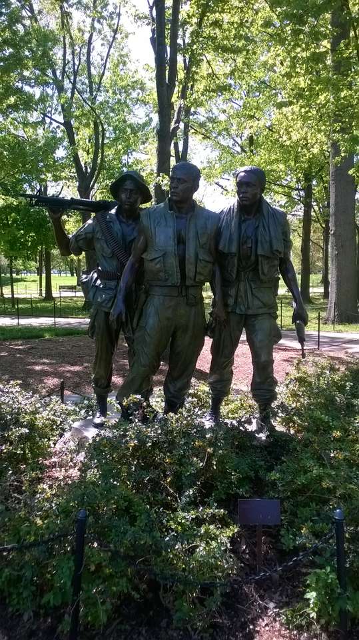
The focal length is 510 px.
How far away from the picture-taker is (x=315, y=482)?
141 inches

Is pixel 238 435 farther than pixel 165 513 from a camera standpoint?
Yes

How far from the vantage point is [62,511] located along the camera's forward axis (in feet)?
10.2

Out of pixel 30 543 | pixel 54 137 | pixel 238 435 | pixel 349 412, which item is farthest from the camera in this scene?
pixel 54 137

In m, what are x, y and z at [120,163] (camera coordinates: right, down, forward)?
(-2.62, -6.99, 22.64)

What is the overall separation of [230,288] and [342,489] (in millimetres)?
1823

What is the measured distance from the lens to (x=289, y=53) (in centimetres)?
1000

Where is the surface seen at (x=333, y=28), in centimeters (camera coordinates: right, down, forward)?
(287, -543, 942)

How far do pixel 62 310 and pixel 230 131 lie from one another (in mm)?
11424

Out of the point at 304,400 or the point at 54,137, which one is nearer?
the point at 304,400

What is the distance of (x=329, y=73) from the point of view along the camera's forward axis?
9570mm

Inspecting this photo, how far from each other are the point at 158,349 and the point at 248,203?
1.42 m

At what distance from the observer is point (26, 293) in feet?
142

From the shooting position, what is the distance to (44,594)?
2848 mm

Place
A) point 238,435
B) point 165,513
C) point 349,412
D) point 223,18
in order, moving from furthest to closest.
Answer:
point 223,18
point 349,412
point 238,435
point 165,513

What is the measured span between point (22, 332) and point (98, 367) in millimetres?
11028

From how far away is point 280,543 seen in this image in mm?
3416

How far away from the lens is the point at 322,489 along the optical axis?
3.53 m

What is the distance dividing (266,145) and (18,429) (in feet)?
58.4

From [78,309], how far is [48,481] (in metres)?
21.6

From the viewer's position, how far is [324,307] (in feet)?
78.1

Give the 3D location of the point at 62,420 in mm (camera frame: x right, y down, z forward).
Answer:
(-1172, 1002, 5055)

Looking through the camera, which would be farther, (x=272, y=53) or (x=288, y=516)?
(x=272, y=53)
